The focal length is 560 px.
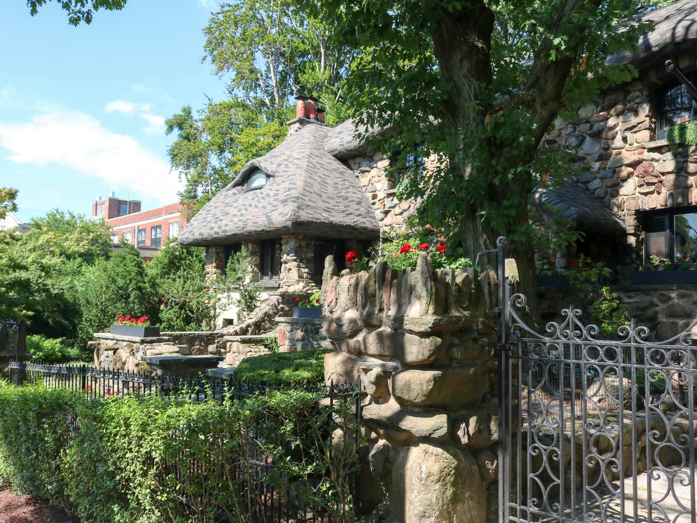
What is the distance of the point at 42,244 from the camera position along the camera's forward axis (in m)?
25.5

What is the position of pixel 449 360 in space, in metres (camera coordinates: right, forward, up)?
(0.74, 4.16, -0.73)

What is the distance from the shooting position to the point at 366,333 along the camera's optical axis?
4537 millimetres

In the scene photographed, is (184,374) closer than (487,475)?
No

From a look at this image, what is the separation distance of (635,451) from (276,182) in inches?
538

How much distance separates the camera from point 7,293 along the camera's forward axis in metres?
12.4

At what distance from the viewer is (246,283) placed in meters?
15.9

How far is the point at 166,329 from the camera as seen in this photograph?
1604 centimetres

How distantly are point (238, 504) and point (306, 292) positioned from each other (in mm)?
10570

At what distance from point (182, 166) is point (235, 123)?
4088 mm

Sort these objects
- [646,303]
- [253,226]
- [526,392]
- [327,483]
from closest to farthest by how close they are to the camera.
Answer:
[327,483] → [526,392] → [646,303] → [253,226]

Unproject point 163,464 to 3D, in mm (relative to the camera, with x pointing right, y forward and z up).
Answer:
(-1337, 4008, -1464)

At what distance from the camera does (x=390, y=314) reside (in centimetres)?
430

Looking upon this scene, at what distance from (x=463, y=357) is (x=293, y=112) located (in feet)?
75.4

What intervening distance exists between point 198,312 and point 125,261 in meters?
3.65

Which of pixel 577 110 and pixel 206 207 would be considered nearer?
pixel 577 110

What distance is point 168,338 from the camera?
12629mm

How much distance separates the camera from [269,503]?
16.3ft

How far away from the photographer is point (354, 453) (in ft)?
14.1

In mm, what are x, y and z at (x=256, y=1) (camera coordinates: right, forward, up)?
(-4224, 25755, 11966)

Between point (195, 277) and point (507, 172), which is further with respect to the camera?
point (195, 277)

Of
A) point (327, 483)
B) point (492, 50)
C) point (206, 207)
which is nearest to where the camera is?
point (327, 483)

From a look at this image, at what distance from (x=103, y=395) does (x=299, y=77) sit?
24.0m
